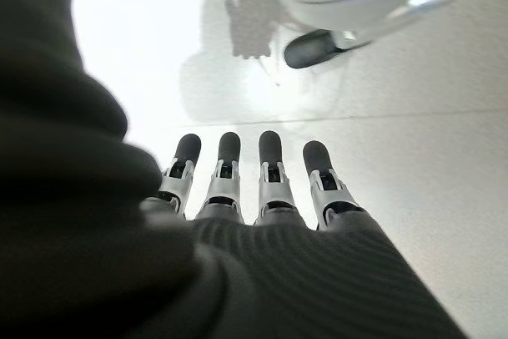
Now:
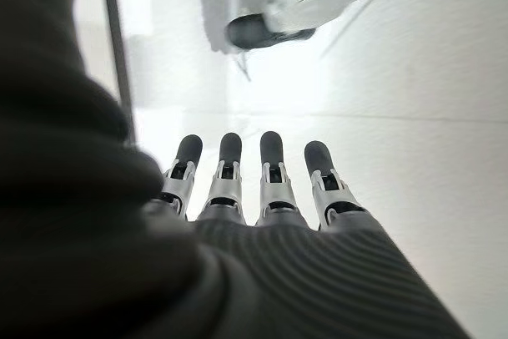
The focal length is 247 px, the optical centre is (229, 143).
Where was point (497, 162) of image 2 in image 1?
[388, 156]
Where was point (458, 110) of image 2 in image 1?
[333, 110]
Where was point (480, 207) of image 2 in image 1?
[382, 203]
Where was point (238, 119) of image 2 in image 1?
[136, 138]
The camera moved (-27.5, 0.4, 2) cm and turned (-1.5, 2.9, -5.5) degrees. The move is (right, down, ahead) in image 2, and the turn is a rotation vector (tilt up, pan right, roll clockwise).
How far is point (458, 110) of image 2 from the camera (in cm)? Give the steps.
In image 1: (333, 110)
Lens distortion: small
Without the rotation = (333, 110) rotated by (1.5, -2.9, 5.5) degrees = (322, 114)
Disparity in x = 322 - 458 = -136 px
Pixels from centre = 322 - 229 = 93 px
Depth = (focal length × move right - pixels from centre × move ahead) / disparity = (247 × (-27.5) - 93 × 2) / (-136) = (-6792.5 - 186) / (-136) = -6978.5 / (-136) = 51.3 cm
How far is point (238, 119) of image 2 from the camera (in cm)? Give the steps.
In image 1: (136, 138)
Lens distortion: small
Without the rotation = (136, 138) rotated by (1.5, -2.9, 5.5) degrees = (123, 122)
Disparity in x = 123 - 238 = -115 px
Pixels from centre = 123 - 229 = -106 px
Depth = (focal length × move right - pixels from centre × move ahead) / disparity = (247 × (-27.5) - (-106) × 2) / (-115) = (-6792.5 - (-212)) / (-115) = -6580.5 / (-115) = 57.2 cm
